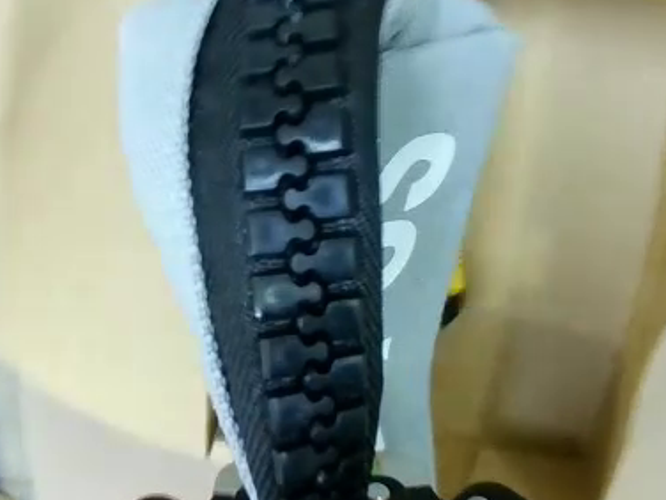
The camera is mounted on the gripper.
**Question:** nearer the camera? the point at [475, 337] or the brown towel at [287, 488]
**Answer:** no brown towel in this image

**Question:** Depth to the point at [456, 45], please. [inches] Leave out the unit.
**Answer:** 4.4

